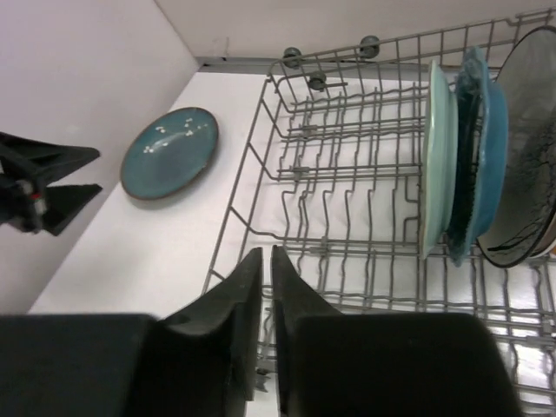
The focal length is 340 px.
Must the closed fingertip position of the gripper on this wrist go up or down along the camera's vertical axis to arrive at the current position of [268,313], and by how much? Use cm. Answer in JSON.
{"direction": "down", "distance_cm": 11.0}

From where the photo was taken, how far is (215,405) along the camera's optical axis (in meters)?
0.067

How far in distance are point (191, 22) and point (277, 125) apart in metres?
0.315

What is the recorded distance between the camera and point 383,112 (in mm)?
532

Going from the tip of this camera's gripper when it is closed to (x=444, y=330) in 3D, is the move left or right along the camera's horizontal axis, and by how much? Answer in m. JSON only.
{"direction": "right", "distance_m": 0.021}

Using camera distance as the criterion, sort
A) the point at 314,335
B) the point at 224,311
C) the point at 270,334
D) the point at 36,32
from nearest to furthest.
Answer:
the point at 314,335 → the point at 224,311 → the point at 270,334 → the point at 36,32

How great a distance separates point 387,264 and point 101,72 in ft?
2.052

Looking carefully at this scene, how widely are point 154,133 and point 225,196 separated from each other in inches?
9.79

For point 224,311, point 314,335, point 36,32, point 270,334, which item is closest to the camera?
point 314,335

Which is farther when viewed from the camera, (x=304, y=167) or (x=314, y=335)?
(x=304, y=167)

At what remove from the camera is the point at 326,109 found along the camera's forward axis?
0.574 meters

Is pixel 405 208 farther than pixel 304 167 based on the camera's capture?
No

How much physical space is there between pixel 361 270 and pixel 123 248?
0.409 meters

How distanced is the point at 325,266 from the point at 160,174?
37.6 centimetres

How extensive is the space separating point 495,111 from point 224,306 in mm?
262

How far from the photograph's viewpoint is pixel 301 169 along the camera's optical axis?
52.4 centimetres

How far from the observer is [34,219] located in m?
0.364

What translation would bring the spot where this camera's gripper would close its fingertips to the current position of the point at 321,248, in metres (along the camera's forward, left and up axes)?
(0.301, -0.060, -0.030)

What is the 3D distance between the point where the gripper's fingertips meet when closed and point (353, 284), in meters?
0.292

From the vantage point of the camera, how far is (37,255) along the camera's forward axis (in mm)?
637

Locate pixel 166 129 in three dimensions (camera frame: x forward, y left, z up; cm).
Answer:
(69.1, 22.9, 16.5)

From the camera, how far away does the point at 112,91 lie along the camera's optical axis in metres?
0.680

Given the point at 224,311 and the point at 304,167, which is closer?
the point at 224,311

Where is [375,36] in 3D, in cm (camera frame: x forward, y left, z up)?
(49.8, -14.0, 25.4)

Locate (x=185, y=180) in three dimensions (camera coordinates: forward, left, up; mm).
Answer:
(591, 162, 53)

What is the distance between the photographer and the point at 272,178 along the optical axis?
0.541 meters

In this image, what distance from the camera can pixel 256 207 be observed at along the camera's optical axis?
1.750ft
